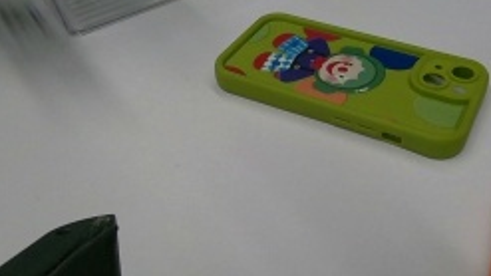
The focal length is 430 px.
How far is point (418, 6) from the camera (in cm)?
31.6
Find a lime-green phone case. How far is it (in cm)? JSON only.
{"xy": [398, 92], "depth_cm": 24.0}
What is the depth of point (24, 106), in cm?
26.8
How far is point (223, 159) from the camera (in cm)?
23.0
